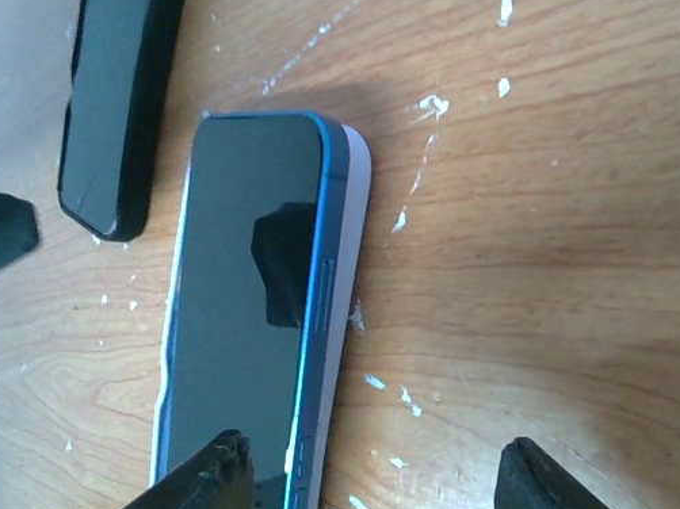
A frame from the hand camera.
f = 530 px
(1) I'd like the distance from the camera to point (35, 104). (in centimeters)
Solution: Estimated at 33.4 cm.
(2) Of point (53, 441) and point (449, 360), which sits deeper in the scene?
Solution: Point (53, 441) is further away.
(3) Ranking point (247, 96) and point (389, 301) by distance from the camera, which comes out farther?
Solution: Point (247, 96), by depth.
(4) what is distance of point (463, 402) to the camera
(in centimeters)
Solution: Roughly 12.1 cm.
(5) What's the as-the-crow-flies distance from point (53, 441) to point (256, 119) (centimeters)?
Solution: Close to 25.3 cm.
